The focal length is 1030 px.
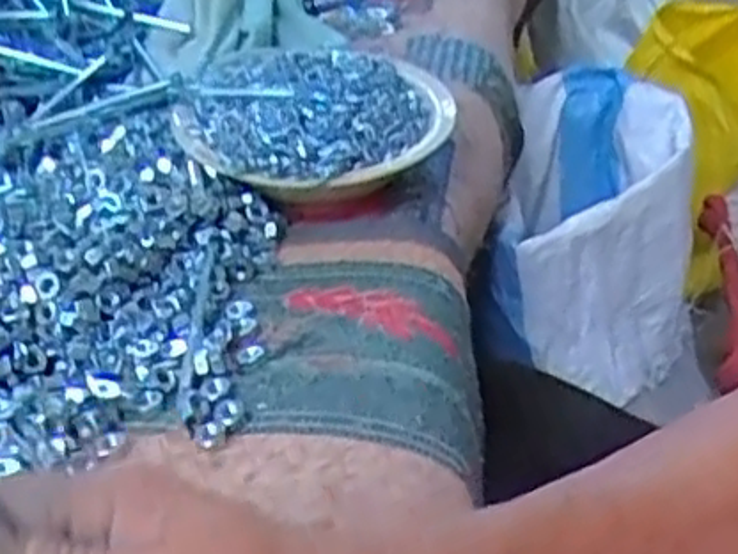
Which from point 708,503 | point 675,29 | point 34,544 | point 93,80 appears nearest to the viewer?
point 34,544

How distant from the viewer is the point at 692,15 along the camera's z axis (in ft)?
3.907

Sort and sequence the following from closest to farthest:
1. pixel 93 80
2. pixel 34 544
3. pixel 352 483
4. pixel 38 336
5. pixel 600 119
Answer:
pixel 34 544 → pixel 352 483 → pixel 38 336 → pixel 93 80 → pixel 600 119

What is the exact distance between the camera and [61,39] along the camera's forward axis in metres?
0.699

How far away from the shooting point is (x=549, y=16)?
1.274 metres

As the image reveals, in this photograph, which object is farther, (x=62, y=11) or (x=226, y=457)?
(x=62, y=11)

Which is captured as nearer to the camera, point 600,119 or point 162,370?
point 162,370

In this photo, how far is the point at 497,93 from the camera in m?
0.833

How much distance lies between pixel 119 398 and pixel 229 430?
5.7 centimetres

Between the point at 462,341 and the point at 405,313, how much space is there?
0.033 metres

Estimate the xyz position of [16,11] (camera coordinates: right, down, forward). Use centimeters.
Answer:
(-22.3, -16.8, 65.0)

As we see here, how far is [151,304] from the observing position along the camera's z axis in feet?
1.734

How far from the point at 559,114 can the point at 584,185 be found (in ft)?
0.264

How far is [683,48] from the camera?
116.8 centimetres

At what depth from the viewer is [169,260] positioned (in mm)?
554

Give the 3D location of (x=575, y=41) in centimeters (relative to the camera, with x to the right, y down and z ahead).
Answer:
(26.2, -29.8, 131.6)

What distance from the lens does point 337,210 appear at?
610 mm

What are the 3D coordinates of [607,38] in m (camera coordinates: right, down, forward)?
(0.314, -0.314, 1.368)

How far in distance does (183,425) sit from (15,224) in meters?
0.157

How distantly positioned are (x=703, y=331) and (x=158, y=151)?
669 millimetres

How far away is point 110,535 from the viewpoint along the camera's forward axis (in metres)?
0.287

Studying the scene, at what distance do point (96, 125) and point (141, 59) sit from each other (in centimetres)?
7.2

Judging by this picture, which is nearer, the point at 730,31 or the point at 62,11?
the point at 62,11
